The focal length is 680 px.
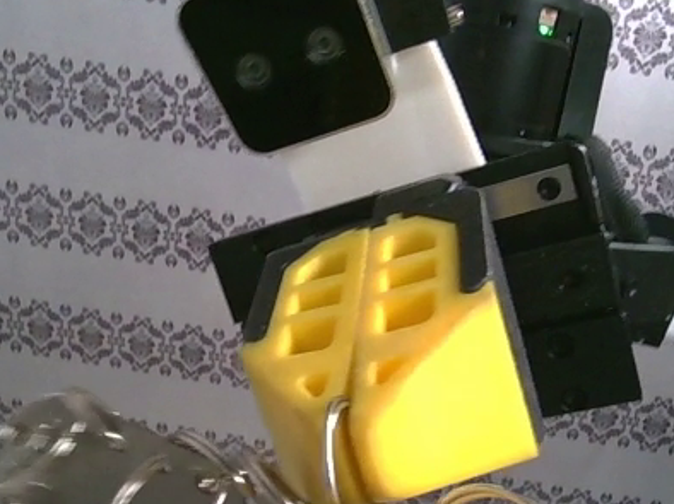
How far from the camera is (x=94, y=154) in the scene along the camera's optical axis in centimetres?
72.4

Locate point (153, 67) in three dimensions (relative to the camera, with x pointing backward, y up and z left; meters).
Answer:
(-0.696, 0.186, 0.185)

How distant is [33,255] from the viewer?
760 mm

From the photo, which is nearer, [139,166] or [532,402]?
[532,402]

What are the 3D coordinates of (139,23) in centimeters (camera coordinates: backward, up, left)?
(-68.6, 22.6, 19.5)

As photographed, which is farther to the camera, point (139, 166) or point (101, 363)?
point (101, 363)

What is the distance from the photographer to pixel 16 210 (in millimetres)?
749

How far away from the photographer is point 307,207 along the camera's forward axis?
189mm

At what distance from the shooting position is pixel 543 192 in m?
0.174

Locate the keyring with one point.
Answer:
(331,443)

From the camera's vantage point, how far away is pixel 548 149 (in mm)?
175

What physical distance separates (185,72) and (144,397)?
37.4 centimetres

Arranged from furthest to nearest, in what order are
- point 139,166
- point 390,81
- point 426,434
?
1. point 139,166
2. point 390,81
3. point 426,434

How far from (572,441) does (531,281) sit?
662 millimetres

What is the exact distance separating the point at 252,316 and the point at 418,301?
3.6 centimetres

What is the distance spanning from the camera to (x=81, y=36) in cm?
69.5

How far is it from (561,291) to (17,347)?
0.763 metres

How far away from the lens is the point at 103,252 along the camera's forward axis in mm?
752
